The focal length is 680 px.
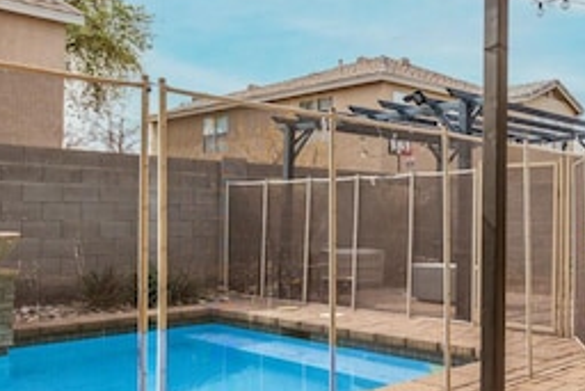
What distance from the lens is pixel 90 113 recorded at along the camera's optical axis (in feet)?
27.9

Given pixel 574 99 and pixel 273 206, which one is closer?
pixel 273 206

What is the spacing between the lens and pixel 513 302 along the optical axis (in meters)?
7.26

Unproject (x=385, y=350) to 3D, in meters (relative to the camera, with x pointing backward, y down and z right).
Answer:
(-6.82, 1.59, 0.96)

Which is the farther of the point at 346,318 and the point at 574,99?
the point at 574,99

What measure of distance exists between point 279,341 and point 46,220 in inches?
111

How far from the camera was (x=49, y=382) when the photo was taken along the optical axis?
5849 mm

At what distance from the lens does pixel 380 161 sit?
13.8 meters

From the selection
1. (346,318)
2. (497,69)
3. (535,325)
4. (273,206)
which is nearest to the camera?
(497,69)

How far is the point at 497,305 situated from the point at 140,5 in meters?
14.9

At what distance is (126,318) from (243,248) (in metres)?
3.98

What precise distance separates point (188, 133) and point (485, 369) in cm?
1547

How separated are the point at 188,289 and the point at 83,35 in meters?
9.42

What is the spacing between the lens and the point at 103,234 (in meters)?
6.29

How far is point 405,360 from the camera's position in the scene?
655 centimetres

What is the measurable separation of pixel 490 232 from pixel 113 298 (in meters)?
3.41

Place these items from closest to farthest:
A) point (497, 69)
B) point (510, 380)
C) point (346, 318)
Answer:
1. point (497, 69)
2. point (510, 380)
3. point (346, 318)

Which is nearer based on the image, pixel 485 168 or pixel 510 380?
pixel 485 168

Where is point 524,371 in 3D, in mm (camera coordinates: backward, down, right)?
(-4915, 1357, 1776)

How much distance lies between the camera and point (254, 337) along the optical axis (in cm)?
804

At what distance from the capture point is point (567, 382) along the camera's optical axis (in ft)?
14.8

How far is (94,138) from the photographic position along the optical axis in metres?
8.23

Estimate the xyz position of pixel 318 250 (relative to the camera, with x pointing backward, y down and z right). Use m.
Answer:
(-8.63, 0.70, 0.38)
